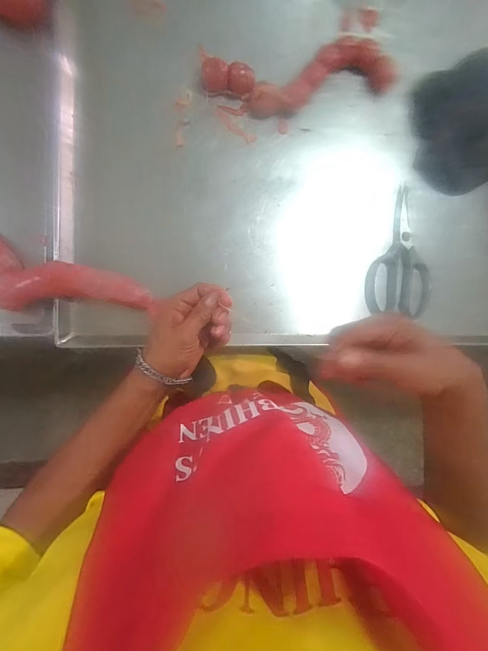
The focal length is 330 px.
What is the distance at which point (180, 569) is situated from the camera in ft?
0.55

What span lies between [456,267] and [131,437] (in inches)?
22.33

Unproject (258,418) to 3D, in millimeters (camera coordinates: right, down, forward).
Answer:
(10, 64, 228)

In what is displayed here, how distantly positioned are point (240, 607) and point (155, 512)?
75mm

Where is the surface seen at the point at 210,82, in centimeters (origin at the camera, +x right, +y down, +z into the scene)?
(-4.6, -33.1, 44.8)

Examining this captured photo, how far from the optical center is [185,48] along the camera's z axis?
47.2 cm

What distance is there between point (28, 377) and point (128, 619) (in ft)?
4.73

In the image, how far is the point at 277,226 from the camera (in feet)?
1.58

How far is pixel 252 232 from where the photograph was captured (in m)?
0.47

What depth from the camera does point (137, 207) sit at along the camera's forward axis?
0.44 meters

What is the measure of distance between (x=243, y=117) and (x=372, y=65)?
212mm

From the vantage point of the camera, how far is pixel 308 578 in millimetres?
160

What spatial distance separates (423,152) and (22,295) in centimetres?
61.5

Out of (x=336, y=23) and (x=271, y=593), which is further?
(x=336, y=23)

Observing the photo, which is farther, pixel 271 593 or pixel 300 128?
pixel 300 128

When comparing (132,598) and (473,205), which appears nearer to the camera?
(132,598)

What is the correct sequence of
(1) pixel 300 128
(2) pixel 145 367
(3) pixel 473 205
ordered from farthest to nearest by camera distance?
(3) pixel 473 205 > (1) pixel 300 128 > (2) pixel 145 367

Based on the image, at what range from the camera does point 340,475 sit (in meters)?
0.23

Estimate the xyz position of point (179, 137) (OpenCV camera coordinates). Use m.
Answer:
(-0.088, -0.256, 0.449)

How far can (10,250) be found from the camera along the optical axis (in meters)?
0.41

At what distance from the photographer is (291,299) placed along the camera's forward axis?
19.07 inches

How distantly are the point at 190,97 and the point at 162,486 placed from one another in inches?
18.92

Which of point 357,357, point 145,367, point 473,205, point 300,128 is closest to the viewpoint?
point 357,357
